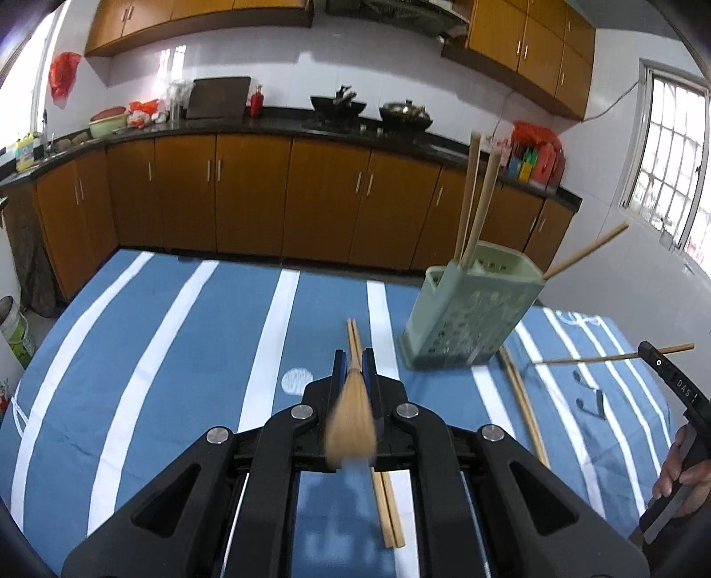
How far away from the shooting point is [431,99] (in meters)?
1.503

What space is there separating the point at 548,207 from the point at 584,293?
646mm

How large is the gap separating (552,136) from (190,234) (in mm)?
2623

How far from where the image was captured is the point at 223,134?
1.048 m

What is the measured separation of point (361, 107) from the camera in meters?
1.253

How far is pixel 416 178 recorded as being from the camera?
1.303 m

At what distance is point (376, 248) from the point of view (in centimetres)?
154.4

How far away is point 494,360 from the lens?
1.126ft

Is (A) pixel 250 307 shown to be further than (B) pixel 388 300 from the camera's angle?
No

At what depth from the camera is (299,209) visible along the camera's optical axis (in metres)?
1.349

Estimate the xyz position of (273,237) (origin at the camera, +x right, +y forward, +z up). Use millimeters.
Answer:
(-436, 1429, 278)

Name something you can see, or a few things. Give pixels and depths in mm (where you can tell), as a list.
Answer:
- pale green perforated utensil holder [471, 311]: 259 mm
- blue striped tablecloth [178, 356]: 248 mm
- chopstick [351, 418]
- window [667, 147]

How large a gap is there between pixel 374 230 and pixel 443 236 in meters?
0.419

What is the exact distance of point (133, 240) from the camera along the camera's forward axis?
1.279 meters

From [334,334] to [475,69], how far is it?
6.790 feet

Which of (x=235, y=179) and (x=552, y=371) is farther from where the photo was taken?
(x=235, y=179)

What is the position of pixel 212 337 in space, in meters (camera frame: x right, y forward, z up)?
(-0.163, 0.282, -0.055)

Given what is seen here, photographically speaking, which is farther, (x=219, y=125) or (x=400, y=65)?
(x=400, y=65)
